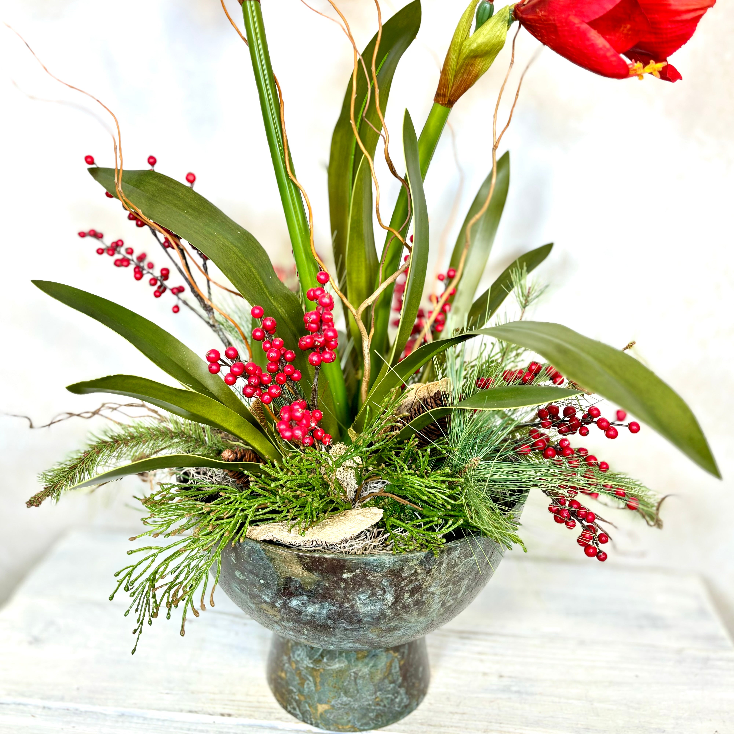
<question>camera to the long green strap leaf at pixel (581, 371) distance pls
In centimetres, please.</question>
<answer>75.6 cm</answer>
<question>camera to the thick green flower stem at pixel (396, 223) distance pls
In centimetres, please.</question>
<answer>101.8 cm</answer>
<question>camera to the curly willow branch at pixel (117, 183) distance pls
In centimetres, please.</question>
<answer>94.3 cm</answer>
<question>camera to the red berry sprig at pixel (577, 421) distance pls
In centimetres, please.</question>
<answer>98.0 cm</answer>
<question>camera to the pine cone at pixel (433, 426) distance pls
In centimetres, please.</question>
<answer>97.6 cm</answer>
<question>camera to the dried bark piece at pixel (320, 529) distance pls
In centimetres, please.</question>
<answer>90.9 cm</answer>
